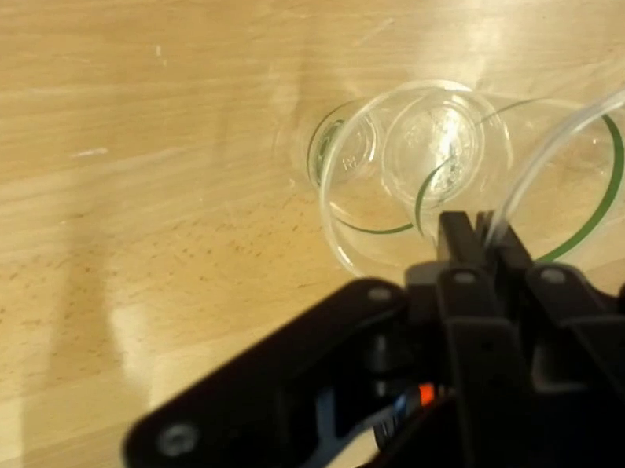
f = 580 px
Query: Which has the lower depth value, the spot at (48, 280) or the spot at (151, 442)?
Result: spot at (151, 442)
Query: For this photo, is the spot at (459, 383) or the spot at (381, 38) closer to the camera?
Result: spot at (459, 383)
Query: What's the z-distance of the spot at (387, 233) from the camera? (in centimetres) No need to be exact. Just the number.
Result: 38
